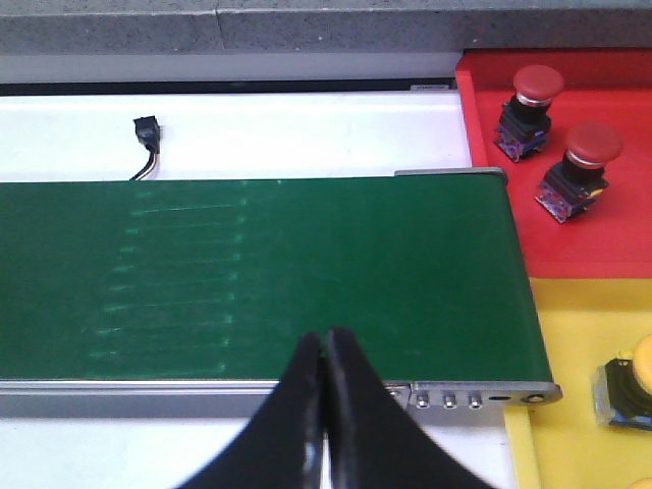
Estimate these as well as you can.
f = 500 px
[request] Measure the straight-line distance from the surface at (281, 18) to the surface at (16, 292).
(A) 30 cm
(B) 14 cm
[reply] (A) 30 cm
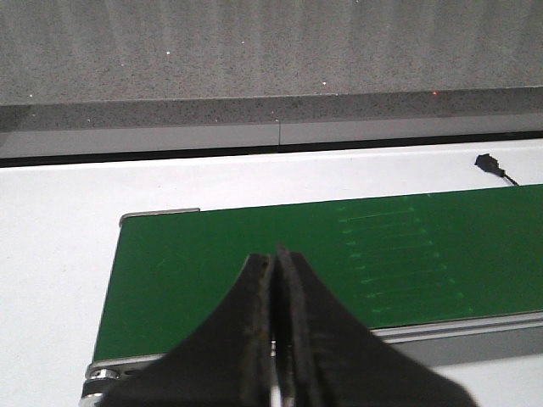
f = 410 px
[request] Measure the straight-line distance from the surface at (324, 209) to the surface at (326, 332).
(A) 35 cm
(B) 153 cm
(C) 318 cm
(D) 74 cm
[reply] (A) 35 cm
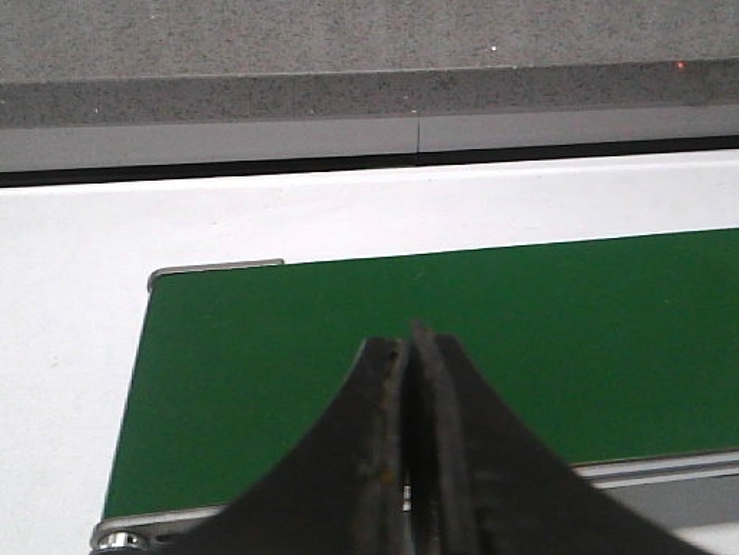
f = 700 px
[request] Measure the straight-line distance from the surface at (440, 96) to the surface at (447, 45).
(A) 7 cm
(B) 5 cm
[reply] (B) 5 cm
